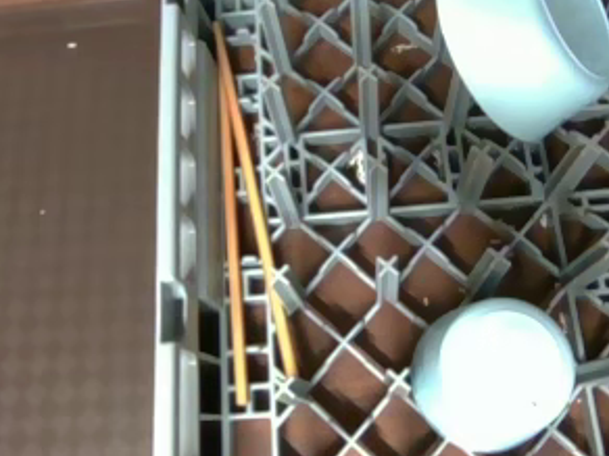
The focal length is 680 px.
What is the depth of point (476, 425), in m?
0.286
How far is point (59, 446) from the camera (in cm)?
40.0
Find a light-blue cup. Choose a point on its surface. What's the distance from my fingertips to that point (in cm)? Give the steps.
Where the fingertips would meet: pixel (300, 436), depth: about 9.5 cm
Light-blue cup: pixel (491, 367), depth: about 28.9 cm
Forward = object depth - fingertip depth = 28.9 - 9.5 = 19.4 cm
Right of the fingertips: about 8.1 cm
Down from the fingertips: about 4.2 cm
Total distance = sqrt(forward^2 + right^2 + down^2) = sqrt(19.4^2 + 8.1^2 + 4.2^2) = 21.4 cm
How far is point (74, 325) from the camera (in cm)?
42.3
